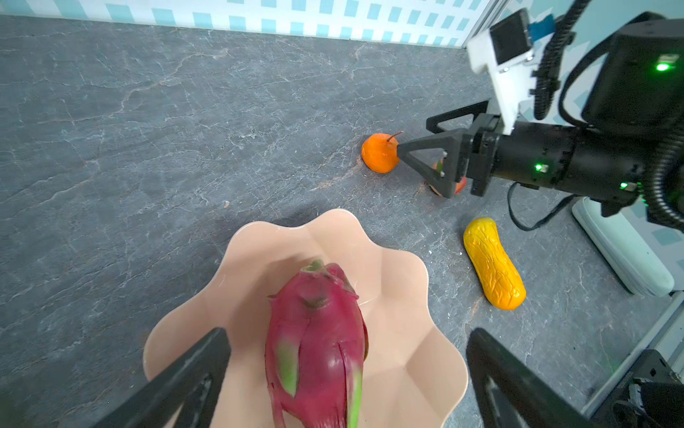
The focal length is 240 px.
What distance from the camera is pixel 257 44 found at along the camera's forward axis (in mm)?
442

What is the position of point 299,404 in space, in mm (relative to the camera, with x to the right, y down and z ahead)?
(-31, 125, 162)

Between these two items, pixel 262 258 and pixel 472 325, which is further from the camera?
pixel 472 325

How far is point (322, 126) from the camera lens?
395 mm

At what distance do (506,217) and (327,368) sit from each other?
1.318 ft

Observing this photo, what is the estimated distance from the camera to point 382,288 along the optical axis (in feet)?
0.874

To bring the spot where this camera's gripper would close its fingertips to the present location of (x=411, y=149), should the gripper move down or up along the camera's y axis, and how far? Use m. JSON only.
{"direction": "up", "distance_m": 0.112}

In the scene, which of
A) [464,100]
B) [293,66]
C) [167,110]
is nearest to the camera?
[167,110]

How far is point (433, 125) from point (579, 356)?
36.7 cm

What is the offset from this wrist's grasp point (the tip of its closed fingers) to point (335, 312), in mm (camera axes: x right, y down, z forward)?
(-8, 27, 94)

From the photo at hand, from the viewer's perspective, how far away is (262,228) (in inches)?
8.83

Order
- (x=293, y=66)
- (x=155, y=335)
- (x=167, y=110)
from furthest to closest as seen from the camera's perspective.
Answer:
(x=293, y=66) → (x=167, y=110) → (x=155, y=335)

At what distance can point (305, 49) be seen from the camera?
0.476 m

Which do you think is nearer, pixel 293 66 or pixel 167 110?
pixel 167 110

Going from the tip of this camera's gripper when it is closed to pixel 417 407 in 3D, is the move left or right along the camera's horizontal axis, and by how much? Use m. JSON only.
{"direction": "right", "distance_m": 0.066}

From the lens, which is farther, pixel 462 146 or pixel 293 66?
pixel 293 66

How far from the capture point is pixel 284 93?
40.5 cm

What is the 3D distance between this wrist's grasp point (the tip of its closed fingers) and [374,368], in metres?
0.185

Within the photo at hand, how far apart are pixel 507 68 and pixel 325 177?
234mm

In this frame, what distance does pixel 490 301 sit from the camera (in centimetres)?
32.6

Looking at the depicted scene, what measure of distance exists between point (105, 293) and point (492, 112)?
44.8cm

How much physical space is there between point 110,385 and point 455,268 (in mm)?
386

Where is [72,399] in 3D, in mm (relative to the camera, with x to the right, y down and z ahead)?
(-214, 141, 188)

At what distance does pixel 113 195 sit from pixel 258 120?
194 millimetres

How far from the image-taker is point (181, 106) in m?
0.336

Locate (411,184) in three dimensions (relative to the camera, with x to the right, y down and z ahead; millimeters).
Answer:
(108, -35, 395)

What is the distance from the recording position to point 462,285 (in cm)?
33.5
